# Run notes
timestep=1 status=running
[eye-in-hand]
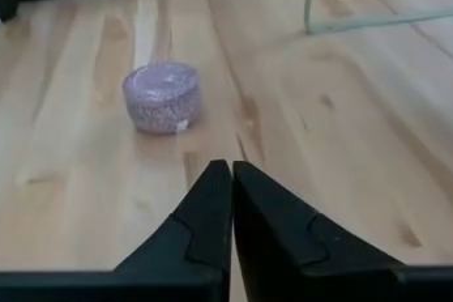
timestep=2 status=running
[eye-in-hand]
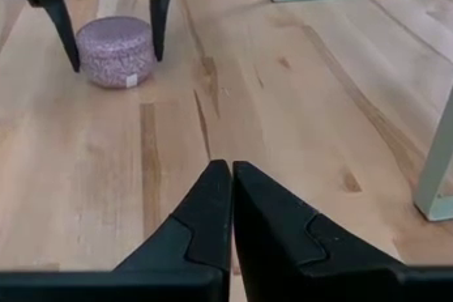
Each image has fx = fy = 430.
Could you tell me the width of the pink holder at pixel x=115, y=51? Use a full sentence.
The real-world width of the pink holder at pixel x=115, y=51 is close to 58 millimeters.
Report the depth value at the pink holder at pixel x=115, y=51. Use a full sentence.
From the viewpoint of this photo, the pink holder at pixel x=115, y=51 is 325 millimeters away.
